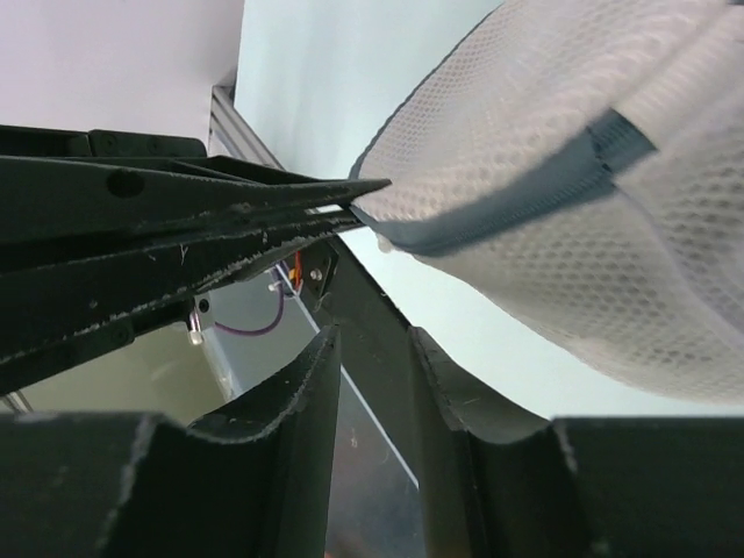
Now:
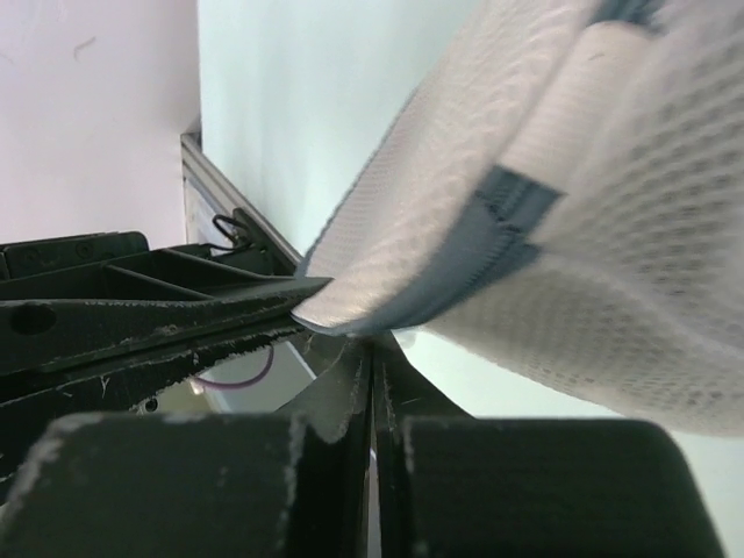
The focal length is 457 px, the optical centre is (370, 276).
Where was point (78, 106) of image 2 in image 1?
[117, 43]
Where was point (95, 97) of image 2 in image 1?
[135, 36]
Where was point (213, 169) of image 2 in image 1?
[242, 123]
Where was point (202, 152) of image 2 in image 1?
[233, 106]
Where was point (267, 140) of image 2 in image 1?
[305, 96]
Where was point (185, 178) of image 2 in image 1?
[211, 130]
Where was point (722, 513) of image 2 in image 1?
hidden
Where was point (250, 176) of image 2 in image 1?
[282, 131]
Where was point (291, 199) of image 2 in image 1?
[322, 156]
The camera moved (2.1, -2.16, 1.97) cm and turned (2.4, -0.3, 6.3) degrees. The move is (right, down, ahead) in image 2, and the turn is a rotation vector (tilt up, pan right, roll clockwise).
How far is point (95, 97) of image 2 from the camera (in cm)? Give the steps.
Match in image 1: (135, 36)
Lens distortion: small
Corrected for the turn = (135, 36) rotated by (-2.4, 0.3, -6.3) degrees = (119, 87)
Parallax in x = 119 - 95 = 24 px
Pixels from centre = 119 - 370 = -251 px
Depth = (focal length · move right - pixels from centre · move ahead) / parallax = (457 · 2.1 - (-251) · 1.97) / 24 = (959.7 - (-494.47)) / 24 = 1454.17 / 24 = 60.6 cm
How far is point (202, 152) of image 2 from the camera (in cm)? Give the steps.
Match in image 1: (233, 106)
Lens distortion: small
Corrected for the turn = (233, 106) rotated by (-2.4, 0.3, -6.3) degrees = (221, 143)
Parallax in x = 221 - 202 = 19 px
Pixels from centre = 221 - 370 = -149 px
Depth = (focal length · move right - pixels from centre · move ahead) / parallax = (457 · 2.1 - (-149) · 1.97) / 19 = (959.7 - (-293.53)) / 19 = 1253.23 / 19 = 66.0 cm
